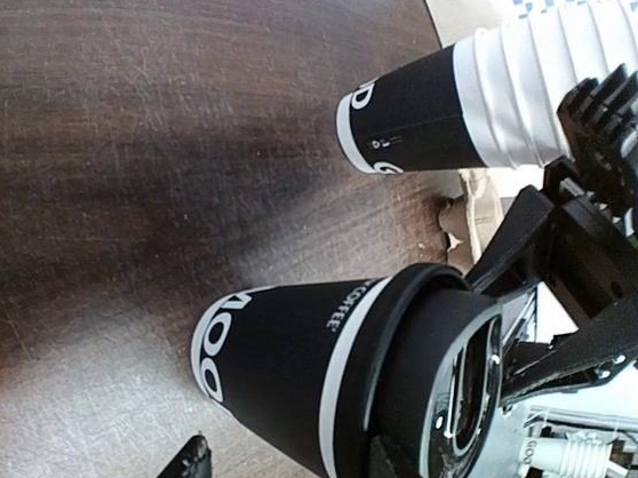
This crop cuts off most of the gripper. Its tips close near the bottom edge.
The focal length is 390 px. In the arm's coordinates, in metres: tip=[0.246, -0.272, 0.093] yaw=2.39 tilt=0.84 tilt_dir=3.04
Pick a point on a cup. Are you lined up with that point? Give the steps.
Cup: at (472, 106)
Spot straight below the gripper: (154, 377)
Gap right in the image: about 0.118 m
Gap up in the image: about 0.133 m
Image right, in the arm's axes = (cos(yaw), sin(yaw)) = (cos(2.39), sin(2.39)) = (-0.731, 0.683)
Image up, in the arm's axes = (-sin(yaw), cos(yaw)) = (-0.683, -0.731)
Move = gap right * image right + gap up * image up = 0.118 * (-0.731, 0.683) + 0.133 * (-0.683, -0.731) = (-0.177, -0.017) m
Target = tip + move = (0.246, -0.272) + (-0.177, -0.017) = (0.069, -0.289) m
Length of the move = sqrt((-0.177)^2 + (-0.017)^2) = 0.178 m
Lined up (within 0.02 m)? 0.178 >= 0.02, so no
